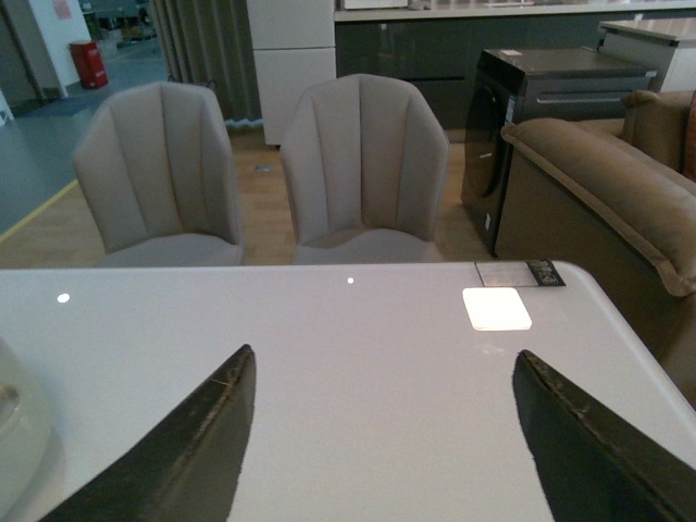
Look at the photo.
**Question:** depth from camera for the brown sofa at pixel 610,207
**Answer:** 113.8 cm.

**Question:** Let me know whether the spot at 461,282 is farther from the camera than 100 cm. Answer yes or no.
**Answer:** No.

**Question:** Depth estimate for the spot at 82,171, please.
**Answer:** 117.1 cm.

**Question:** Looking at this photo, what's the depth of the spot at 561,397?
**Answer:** 8.1 cm.

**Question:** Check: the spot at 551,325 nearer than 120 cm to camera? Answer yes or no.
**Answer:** Yes.

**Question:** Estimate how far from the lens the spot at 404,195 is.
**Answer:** 125.1 cm.

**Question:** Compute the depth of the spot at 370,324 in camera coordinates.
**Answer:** 64.3 cm.

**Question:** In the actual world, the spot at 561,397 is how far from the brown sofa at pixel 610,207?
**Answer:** 125.6 cm.

